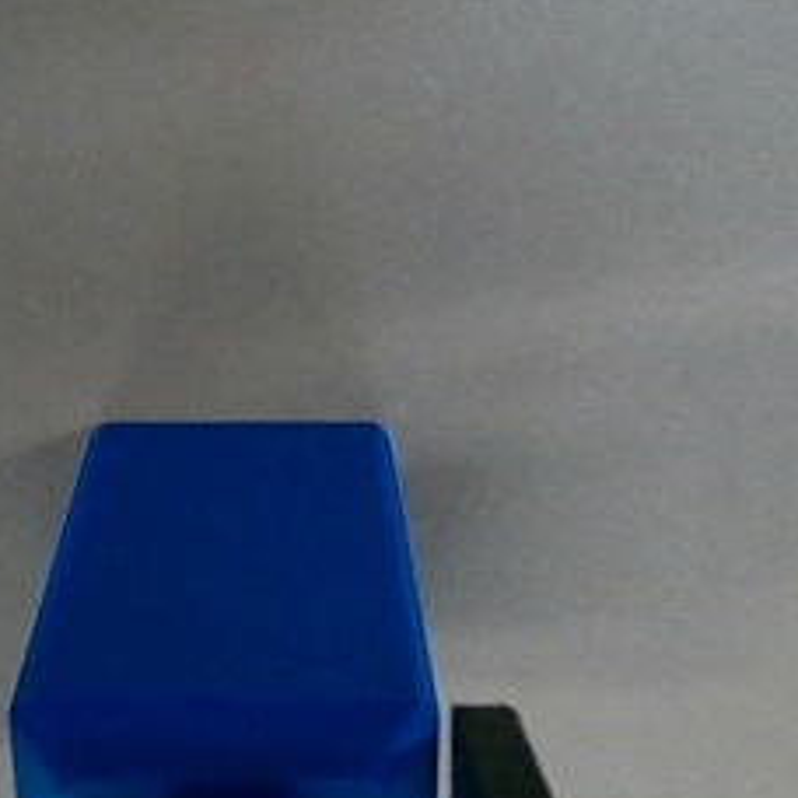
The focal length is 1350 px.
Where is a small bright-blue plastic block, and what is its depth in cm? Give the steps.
Pixel: (222, 719)
Edge pixels: (15, 759), (435, 759)
Apparent size = 435 - 15 = 420 px
True size ≈ 4.2 cm
Distance from the camera = focal length · true size / apparent size = 1350 · 4.2 / 420 = 13.5 cm
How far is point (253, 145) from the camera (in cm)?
18.7
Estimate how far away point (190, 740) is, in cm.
13.2
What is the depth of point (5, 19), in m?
0.183
